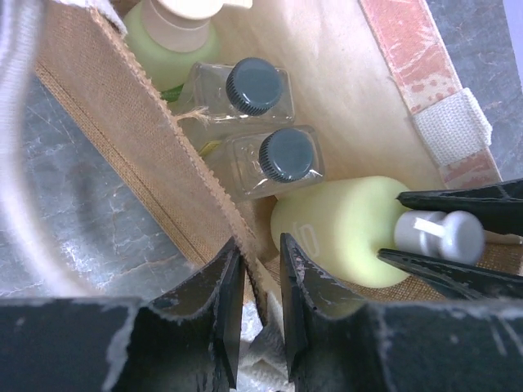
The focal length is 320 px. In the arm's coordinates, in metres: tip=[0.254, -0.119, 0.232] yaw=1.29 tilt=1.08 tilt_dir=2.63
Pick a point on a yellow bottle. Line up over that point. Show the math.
Yellow bottle: at (343, 233)
Where the gripper would land: (185, 241)
Gap right in the picture ≈ 0.067 m
Gap up in the picture ≈ 0.003 m
Picture right, in the arm's axes = (cos(yaw), sin(yaw)) = (cos(1.29), sin(1.29)) = (0.277, 0.961)
Picture up, in the arm's axes = (-sin(yaw), cos(yaw)) = (-0.961, 0.277)
Move = gap right · picture right + gap up · picture up = 0.067 · (0.277, 0.961) + 0.003 · (-0.961, 0.277) = (0.016, 0.065) m
Target = tip + move = (0.254, -0.119) + (0.016, 0.065) = (0.270, -0.054) m
Distance to move = √(0.016² + 0.065²) = 0.067 m
Lined up to begin with (within 0.02 m)? 0.067 ≥ 0.02, so no
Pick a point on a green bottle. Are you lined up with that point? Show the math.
Green bottle: at (167, 49)
Where the gripper would land: (185, 241)
Gap right in the picture ≈ -0.040 m
Gap up in the picture ≈ 0.130 m
Picture right, in the arm's axes = (cos(yaw), sin(yaw)) = (cos(1.29), sin(1.29)) = (0.277, 0.961)
Picture up, in the arm's axes = (-sin(yaw), cos(yaw)) = (-0.961, 0.277)
Move = gap right · picture right + gap up · picture up = -0.040 · (0.277, 0.961) + 0.130 · (-0.961, 0.277) = (-0.136, -0.002) m
Target = tip + move = (0.254, -0.119) + (-0.136, -0.002) = (0.118, -0.121) m
Distance to move = √((-0.136)² + (-0.002)²) = 0.136 m
Lined up (within 0.02 m)? 0.136 ≥ 0.02, so no
